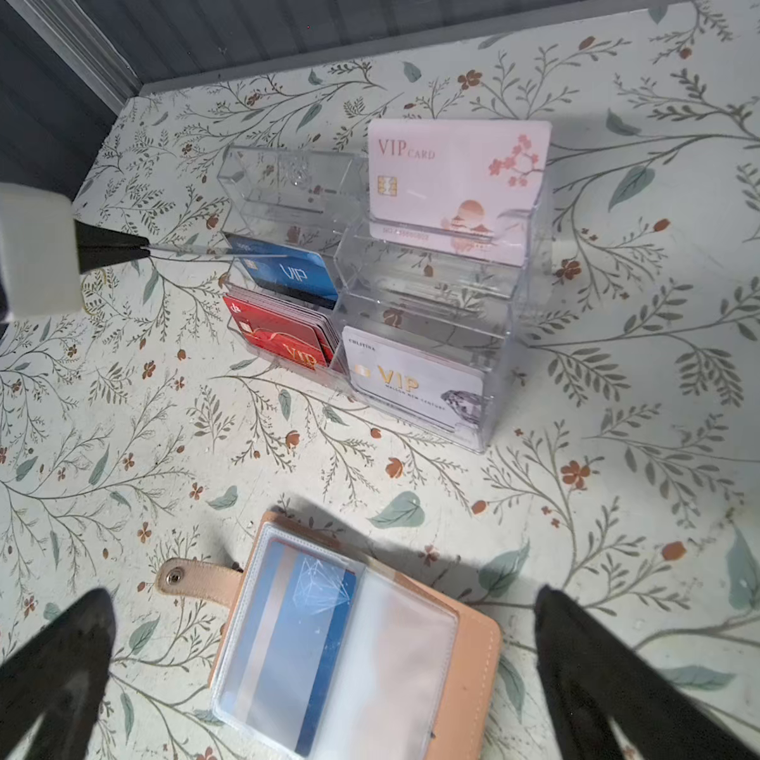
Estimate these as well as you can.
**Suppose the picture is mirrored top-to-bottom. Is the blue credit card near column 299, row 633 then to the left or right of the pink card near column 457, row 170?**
left

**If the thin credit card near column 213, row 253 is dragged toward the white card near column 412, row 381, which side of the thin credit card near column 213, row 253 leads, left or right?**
right

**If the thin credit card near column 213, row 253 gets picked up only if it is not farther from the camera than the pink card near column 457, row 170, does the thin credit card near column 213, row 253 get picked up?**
no

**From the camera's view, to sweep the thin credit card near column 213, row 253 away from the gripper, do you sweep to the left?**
yes

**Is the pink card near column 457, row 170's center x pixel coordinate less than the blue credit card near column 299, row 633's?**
no

